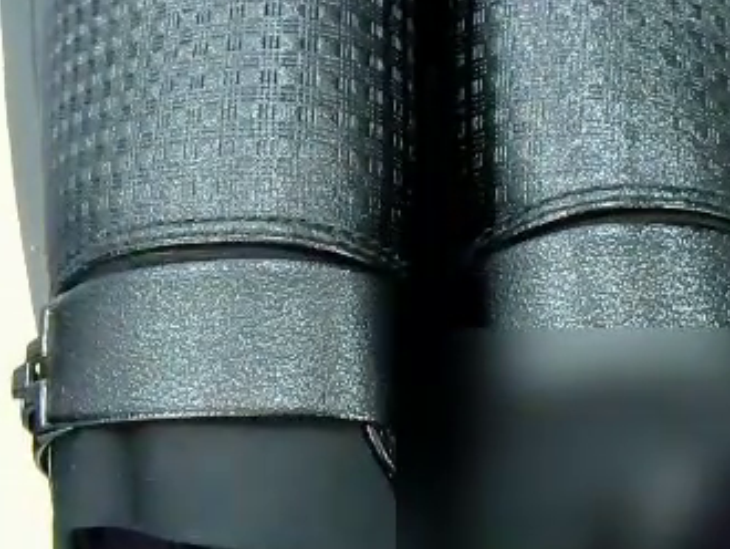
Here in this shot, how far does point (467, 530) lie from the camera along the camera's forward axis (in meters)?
0.09

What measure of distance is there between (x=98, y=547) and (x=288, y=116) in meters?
0.07

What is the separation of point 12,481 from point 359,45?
0.26 metres

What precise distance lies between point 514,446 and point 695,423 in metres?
0.02

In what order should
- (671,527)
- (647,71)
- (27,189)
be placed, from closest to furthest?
(671,527)
(647,71)
(27,189)

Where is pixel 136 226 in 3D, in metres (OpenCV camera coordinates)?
(-0.033, -0.007, 0.113)

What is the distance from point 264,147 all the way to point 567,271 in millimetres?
46

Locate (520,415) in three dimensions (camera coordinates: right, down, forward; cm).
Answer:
(1.9, 1.7, 9.6)

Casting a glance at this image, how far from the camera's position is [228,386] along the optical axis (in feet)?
0.34

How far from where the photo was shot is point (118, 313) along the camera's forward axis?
109 mm

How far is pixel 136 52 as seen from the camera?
116 millimetres

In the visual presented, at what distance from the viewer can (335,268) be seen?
0.11 m

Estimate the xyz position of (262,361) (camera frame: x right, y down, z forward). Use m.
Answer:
(-0.013, 0.011, 0.104)

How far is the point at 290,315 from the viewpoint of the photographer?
0.11 meters

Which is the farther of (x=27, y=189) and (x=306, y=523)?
(x=27, y=189)

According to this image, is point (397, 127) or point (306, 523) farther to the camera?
point (397, 127)

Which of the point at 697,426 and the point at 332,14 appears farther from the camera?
the point at 332,14

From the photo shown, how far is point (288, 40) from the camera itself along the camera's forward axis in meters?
0.12

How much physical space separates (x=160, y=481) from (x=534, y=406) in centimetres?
5.0

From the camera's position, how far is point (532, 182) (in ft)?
0.37

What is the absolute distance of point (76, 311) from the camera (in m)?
0.11

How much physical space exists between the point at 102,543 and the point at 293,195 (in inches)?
2.39

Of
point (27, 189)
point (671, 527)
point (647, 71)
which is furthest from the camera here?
point (27, 189)
